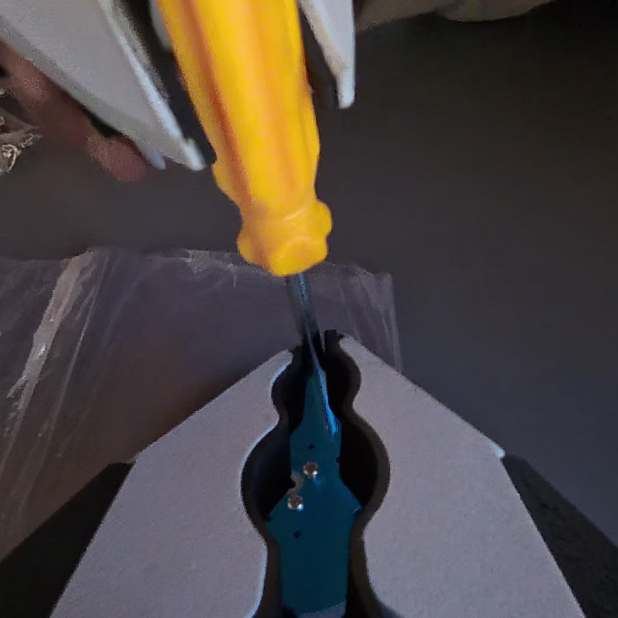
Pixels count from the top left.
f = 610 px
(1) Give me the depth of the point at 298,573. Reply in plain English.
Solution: It's about 16.7 cm away.
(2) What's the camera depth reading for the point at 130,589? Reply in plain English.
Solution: The depth is 7.0 cm.
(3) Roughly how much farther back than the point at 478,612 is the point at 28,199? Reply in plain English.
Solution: Looks like 21.6 cm.
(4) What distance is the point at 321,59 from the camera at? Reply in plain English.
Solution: Maybe 9.3 cm.
